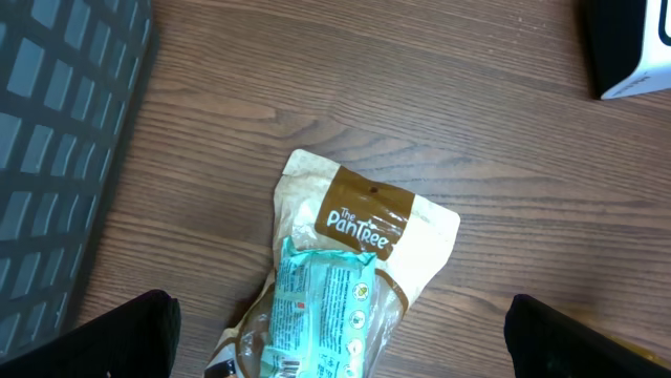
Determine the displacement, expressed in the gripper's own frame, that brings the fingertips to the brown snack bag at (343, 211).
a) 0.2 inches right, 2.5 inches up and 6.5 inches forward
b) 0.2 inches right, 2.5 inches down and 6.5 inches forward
b) 0.2 inches right, 2.5 inches down and 6.5 inches forward
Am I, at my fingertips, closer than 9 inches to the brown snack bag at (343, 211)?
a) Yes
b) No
a) Yes
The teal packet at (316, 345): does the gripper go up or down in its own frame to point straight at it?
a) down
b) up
a) down
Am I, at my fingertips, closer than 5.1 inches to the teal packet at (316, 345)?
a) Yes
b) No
b) No
